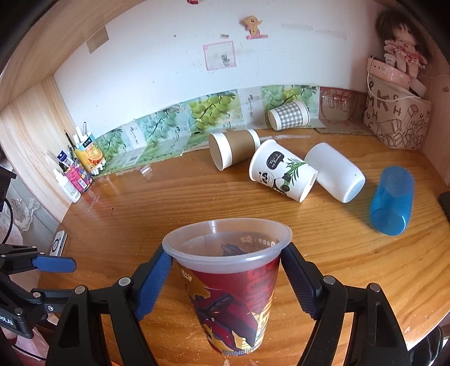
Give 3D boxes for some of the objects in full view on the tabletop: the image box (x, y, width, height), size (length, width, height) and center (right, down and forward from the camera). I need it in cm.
1. panda paper cup: [249, 140, 69, 62], [8.8, 4.9, 6.7], [8.3, -0.8, 23.8] cm

